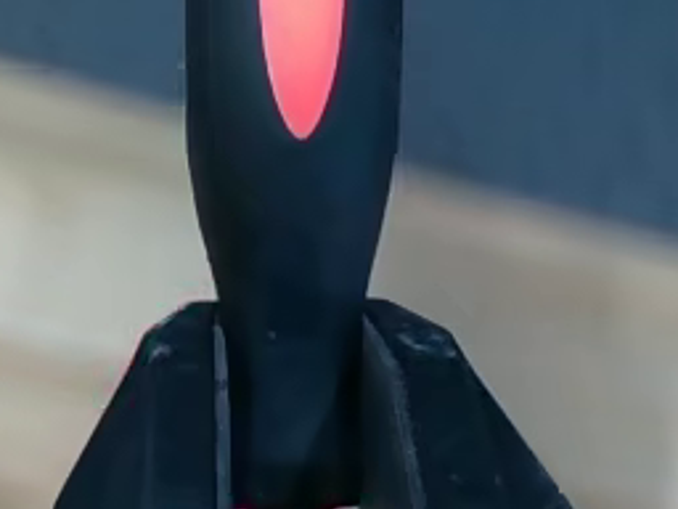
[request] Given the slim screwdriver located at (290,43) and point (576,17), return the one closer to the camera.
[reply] The slim screwdriver located at (290,43) is nearer the lens.
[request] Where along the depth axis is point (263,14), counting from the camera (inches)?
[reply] Around 4.4 in.
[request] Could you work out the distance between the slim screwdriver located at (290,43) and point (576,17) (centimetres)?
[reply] About 20.8 cm.
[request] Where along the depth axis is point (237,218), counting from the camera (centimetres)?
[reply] 11.4 cm from the camera.
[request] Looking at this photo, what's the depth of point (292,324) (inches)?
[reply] I'd say 4.5 in.
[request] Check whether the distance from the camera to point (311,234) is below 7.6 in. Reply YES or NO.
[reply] YES
